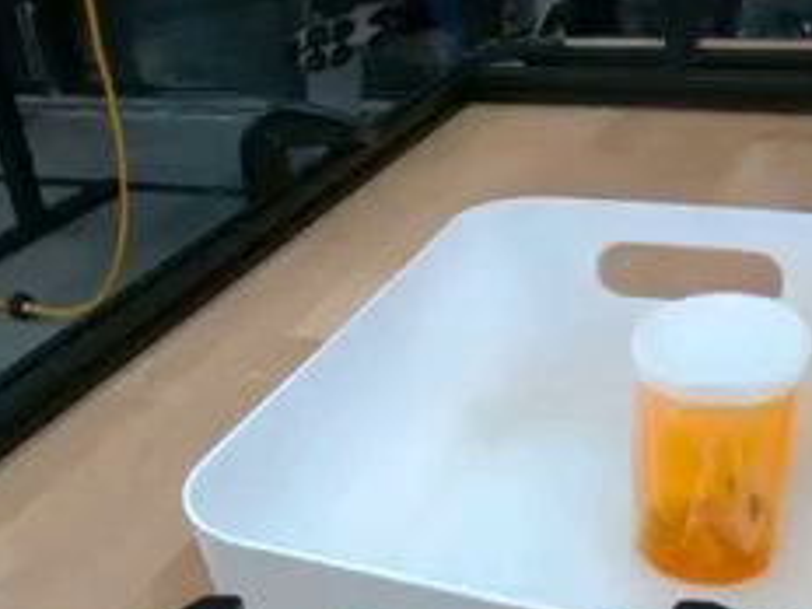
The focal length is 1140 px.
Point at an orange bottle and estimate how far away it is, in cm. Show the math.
Pixel: (719, 344)
Opposite edges: (722, 295), (722, 582)
Size in the image = 582 − 295 = 287 px
Physical size ≈ 7.9 cm
Distance = focal length × physical size / size in the image = 1140 × 7.9 / 287 = 31.4 cm
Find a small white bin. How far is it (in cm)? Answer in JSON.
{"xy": [414, 498], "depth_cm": 35.1}
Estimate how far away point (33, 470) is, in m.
0.420
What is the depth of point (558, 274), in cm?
37.2
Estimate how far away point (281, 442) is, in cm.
27.4
